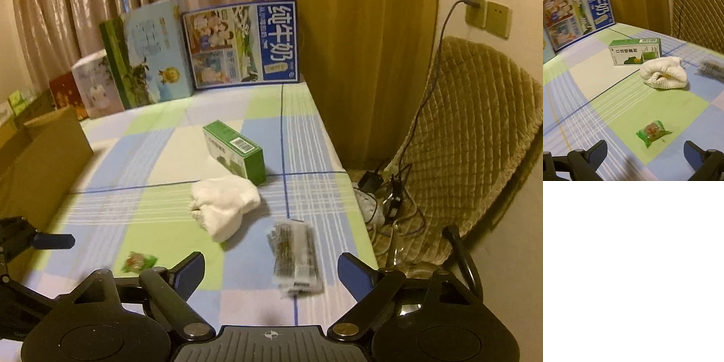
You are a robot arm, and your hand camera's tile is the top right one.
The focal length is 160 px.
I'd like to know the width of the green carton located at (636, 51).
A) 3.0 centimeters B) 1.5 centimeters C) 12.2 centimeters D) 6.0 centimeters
D

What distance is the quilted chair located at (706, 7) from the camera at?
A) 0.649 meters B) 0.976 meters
A

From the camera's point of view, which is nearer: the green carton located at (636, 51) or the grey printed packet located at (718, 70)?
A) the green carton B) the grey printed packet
B

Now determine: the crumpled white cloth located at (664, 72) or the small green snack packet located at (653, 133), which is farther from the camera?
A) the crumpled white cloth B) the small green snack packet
A

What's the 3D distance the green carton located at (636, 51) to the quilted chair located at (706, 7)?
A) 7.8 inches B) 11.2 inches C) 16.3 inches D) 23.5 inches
D

